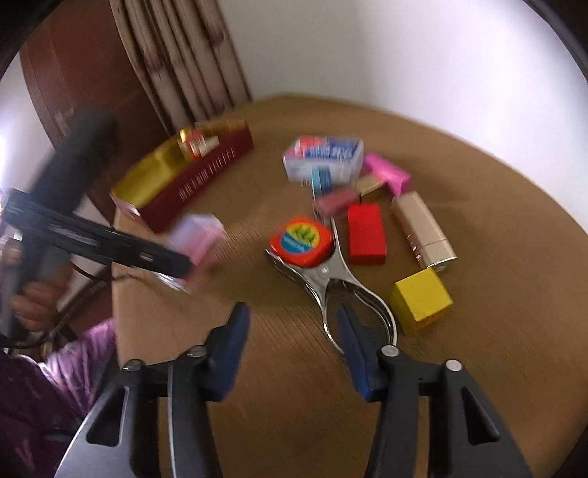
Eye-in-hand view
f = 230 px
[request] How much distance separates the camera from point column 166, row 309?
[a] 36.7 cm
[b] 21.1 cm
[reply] b
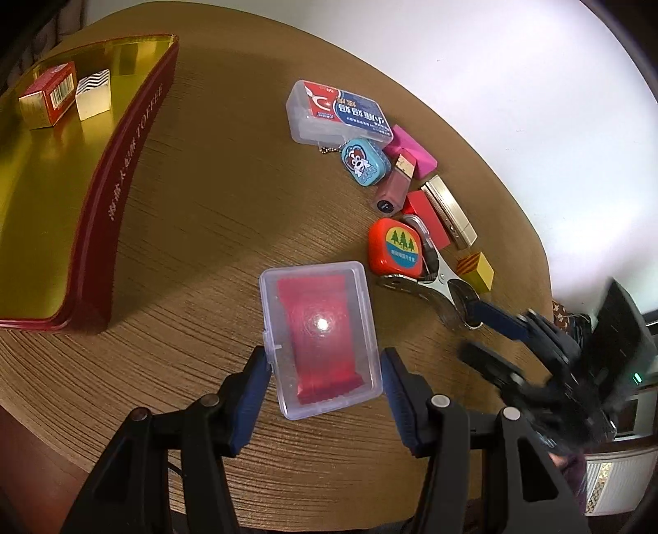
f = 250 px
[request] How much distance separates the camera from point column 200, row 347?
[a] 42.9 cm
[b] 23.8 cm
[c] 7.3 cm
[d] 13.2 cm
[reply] d
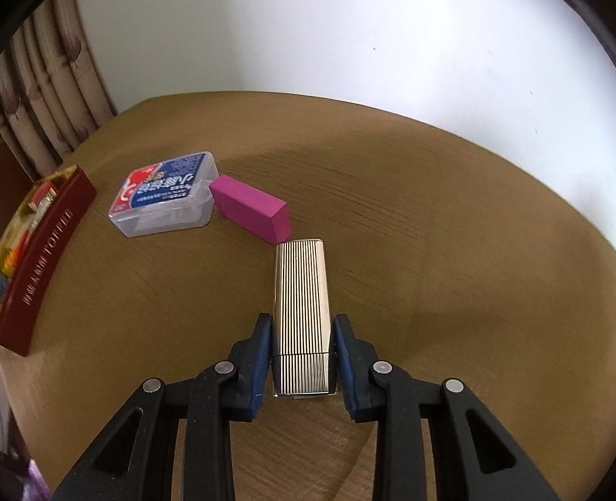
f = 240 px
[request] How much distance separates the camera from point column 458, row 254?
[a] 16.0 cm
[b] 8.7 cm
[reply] a
